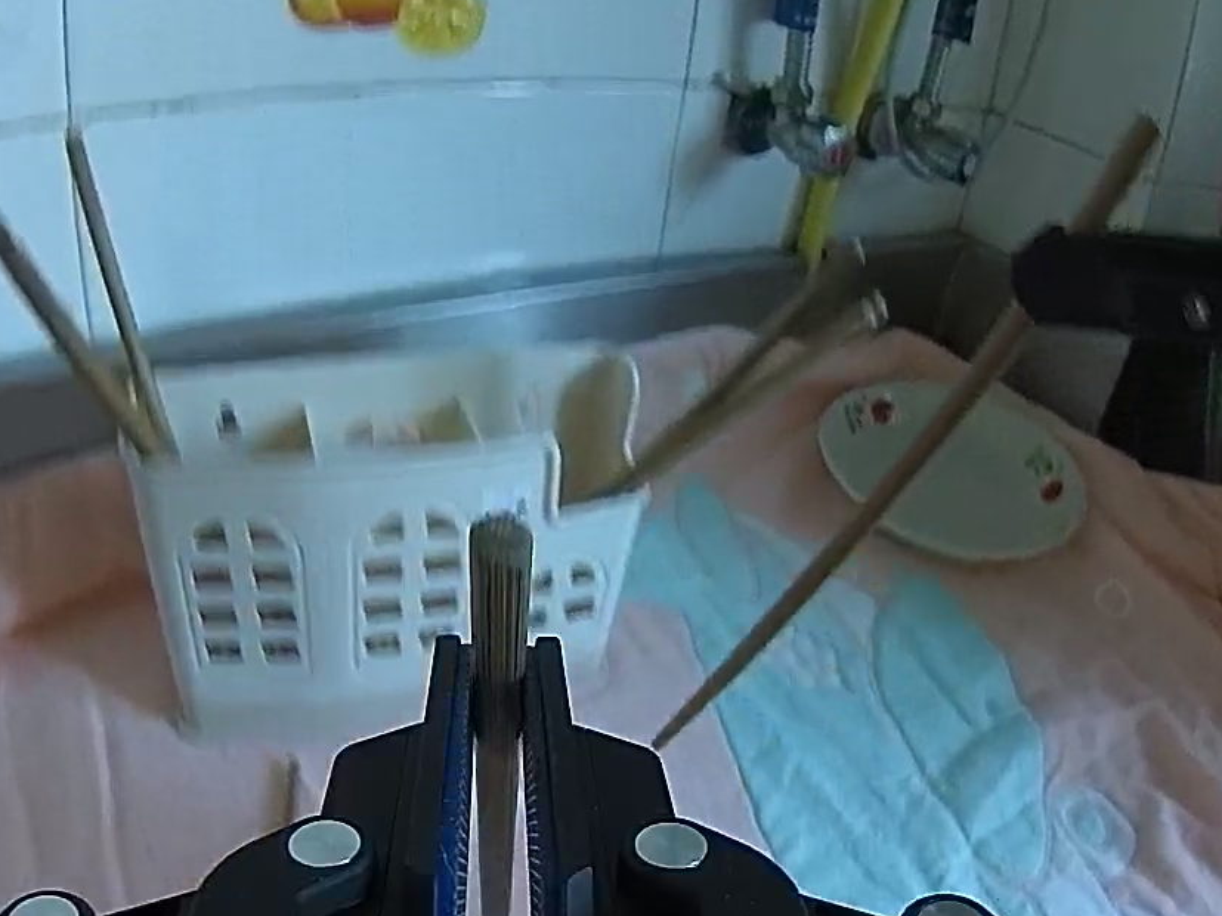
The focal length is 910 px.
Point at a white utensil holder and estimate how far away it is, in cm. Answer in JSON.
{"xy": [306, 523], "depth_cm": 30.3}
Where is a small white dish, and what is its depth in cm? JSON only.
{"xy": [1004, 489], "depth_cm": 53.9}
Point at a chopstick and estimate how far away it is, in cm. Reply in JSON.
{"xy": [2, 243], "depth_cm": 21.0}
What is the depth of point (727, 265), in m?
0.552
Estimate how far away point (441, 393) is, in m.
0.361
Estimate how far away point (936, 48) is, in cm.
51.3
